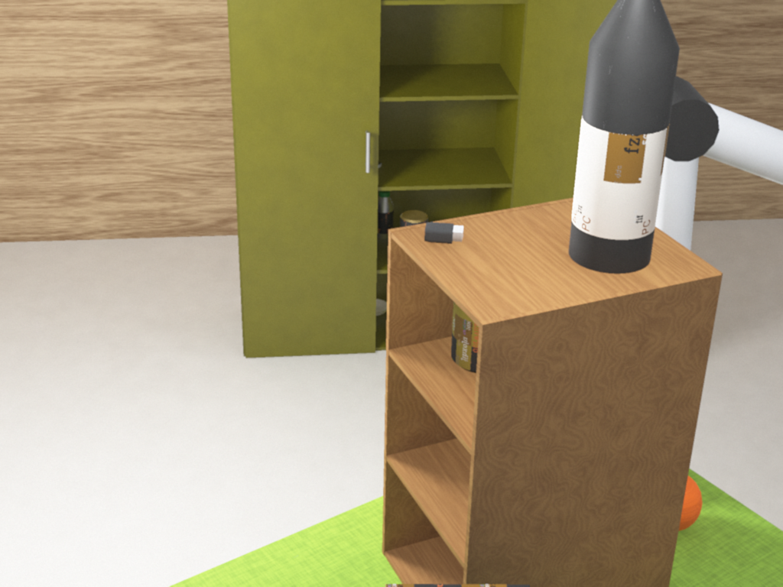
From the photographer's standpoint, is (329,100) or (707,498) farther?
(329,100)

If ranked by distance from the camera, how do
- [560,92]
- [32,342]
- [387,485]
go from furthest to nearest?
[32,342]
[560,92]
[387,485]

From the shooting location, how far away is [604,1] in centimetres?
272.8

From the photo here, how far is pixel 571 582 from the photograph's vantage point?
139.4cm

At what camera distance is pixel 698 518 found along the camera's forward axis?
1.645 metres

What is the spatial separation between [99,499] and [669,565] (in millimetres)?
1624

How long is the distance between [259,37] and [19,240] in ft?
4.625

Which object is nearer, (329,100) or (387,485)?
(387,485)

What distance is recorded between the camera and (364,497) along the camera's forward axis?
2.753 metres

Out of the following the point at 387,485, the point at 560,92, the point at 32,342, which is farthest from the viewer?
the point at 32,342

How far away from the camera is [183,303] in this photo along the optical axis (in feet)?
11.593

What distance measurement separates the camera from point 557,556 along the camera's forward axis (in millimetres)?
1364

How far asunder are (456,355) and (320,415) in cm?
170.2

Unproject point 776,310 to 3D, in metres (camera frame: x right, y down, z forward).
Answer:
(1.139, 0.051, 3.564)

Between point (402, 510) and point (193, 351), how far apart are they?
184.6cm

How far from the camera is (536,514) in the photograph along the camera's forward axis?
1317 mm

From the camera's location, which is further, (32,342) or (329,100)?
(32,342)

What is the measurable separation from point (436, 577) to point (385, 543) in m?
0.081

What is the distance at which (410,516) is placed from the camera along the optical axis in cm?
155.3

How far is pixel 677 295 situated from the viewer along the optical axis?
1.253m

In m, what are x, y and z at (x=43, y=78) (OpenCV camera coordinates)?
(-1.043, -0.646, 3.617)

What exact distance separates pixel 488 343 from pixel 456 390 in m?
0.175

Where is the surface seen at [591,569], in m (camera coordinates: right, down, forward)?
(0.232, 0.320, 1.398)
